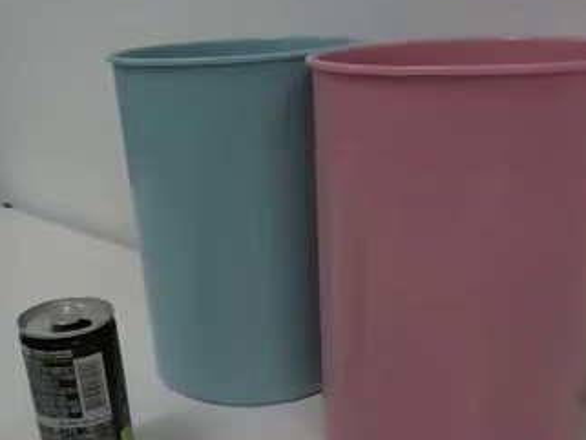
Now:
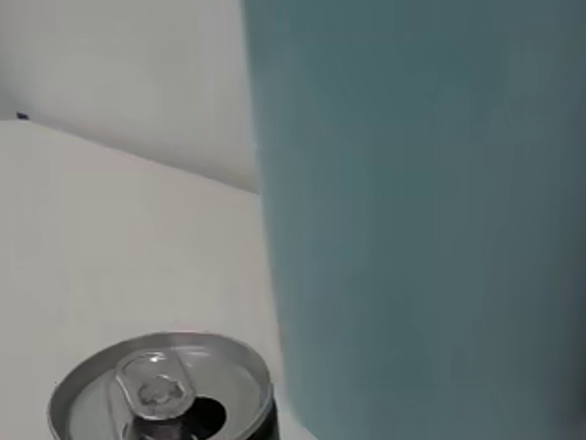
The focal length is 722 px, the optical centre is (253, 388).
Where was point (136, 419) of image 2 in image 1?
[53, 325]
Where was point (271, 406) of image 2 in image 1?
[110, 320]
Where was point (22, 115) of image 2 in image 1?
[7, 204]
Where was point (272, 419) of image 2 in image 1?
[111, 323]
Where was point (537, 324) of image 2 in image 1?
[268, 311]
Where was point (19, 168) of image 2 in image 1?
[2, 240]
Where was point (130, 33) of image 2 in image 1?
[87, 151]
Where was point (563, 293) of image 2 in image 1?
[278, 295]
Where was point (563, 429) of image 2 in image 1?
[297, 375]
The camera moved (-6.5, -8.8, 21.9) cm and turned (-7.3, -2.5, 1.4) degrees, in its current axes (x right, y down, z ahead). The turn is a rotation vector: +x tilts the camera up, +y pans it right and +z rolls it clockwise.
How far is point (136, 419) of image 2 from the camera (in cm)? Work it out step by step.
Same point in image 1: (53, 325)
Lens distortion: small
With the camera's turn undone = (53, 325) rotated by (7.3, 2.5, -1.4) degrees = (81, 237)
Disparity in y = 237 - 419 = -182 px
Pixels from centre = 237 - 388 = -151 px
Depth = (focal length * move down - pixels from centre * move ahead) / disparity = (722 * (-8.8) - (-151) * 21.9) / (-182) = (-6353.6 - (-3306.9)) / (-182) = -3046.7 / (-182) = 16.7 cm
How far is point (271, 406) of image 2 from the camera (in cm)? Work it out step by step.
Same point in image 1: (110, 320)
Lens distortion: small
With the camera's turn undone = (110, 320) rotated by (7.3, 2.5, -1.4) degrees = (137, 230)
Disparity in y = 230 - 406 = -176 px
Pixels from centre = 230 - 388 = -158 px
Depth = (focal length * move down - pixels from centre * move ahead) / disparity = (722 * (-8.8) - (-158) * 21.9) / (-176) = (-6353.6 - (-3460.2)) / (-176) = -2893.4 / (-176) = 16.4 cm
